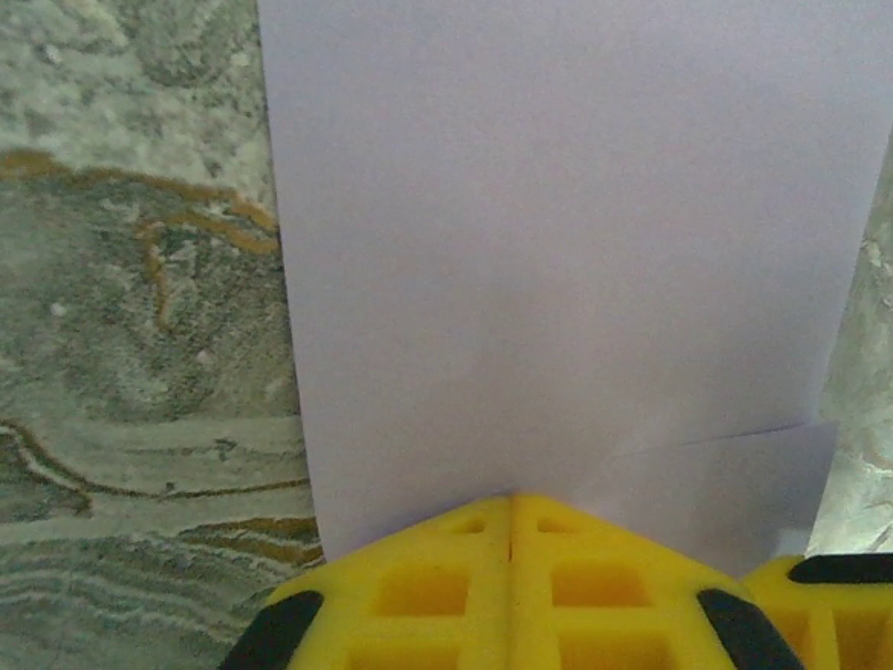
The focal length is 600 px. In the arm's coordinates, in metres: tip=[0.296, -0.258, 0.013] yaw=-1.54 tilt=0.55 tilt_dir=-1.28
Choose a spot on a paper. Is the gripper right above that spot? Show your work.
Paper: pixel (578, 161)
Where the gripper would land: (504, 528)
Offset right in the picture ≈ 0.011 m
Offset up in the picture ≈ 0.056 m
Picture right, in the arm's axes = (cos(yaw), sin(yaw)) = (cos(-1.54), sin(-1.54)) = (0.031, -1.000)
Picture up, in the arm's axes = (-sin(yaw), cos(yaw)) = (1.000, 0.031)
Move = offset right × picture right + offset up × picture up = 0.011 × (0.031, -1.000) + 0.056 × (1.000, 0.031) = (0.056, -0.009) m
New position = tip + move = (0.296, -0.258) + (0.056, -0.009) = (0.352, -0.267) m
Length of the move = √(0.056² + (-0.009)²) = 0.057 m
Lined up (within 0.02 m)? 0.057 ≥ 0.02, so no
